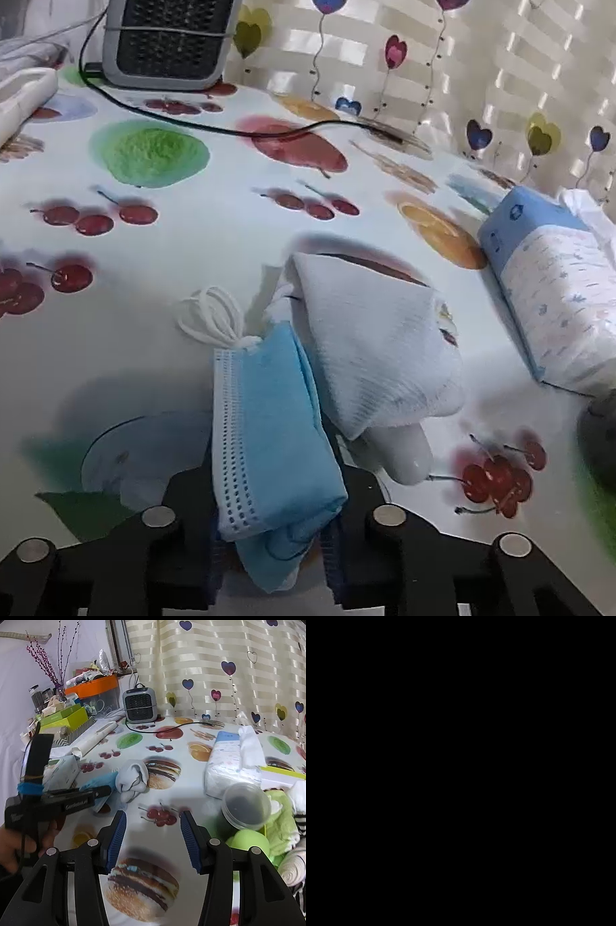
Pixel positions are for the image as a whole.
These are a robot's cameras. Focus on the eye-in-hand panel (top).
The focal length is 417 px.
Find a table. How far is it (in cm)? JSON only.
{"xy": [148, 342], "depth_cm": 16.3}
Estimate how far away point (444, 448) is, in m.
0.168
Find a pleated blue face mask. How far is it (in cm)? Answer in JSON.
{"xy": [269, 444], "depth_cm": 9.2}
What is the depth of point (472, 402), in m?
0.190
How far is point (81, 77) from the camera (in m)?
0.332
